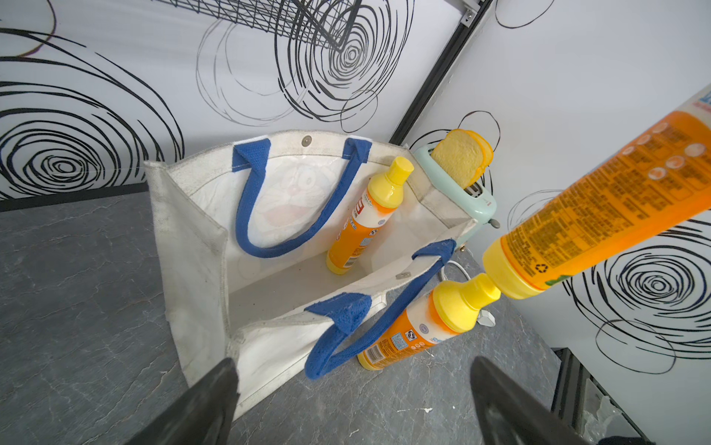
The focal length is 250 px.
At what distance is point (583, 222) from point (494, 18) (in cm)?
65.1

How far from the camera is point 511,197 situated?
2.153 feet

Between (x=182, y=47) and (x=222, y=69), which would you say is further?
(x=222, y=69)

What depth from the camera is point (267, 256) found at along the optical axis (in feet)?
1.16

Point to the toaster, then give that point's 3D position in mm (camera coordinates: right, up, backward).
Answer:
[475,203], at (263, 45, -535)

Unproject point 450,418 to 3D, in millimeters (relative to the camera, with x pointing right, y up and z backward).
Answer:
(159, -294, -405)

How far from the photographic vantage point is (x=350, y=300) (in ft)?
0.60

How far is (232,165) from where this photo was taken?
22.5 cm

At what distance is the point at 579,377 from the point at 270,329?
0.79 m

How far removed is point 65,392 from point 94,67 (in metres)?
0.35

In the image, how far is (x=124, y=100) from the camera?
34.7 centimetres

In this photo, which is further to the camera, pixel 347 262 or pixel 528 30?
pixel 528 30

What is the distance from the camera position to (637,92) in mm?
469

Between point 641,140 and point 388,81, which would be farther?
point 388,81

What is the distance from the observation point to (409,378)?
414 mm

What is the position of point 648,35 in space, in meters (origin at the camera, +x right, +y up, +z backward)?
(0.530, 0.319, -0.446)

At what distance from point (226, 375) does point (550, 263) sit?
0.735ft

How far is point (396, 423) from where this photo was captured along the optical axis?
36.6 centimetres
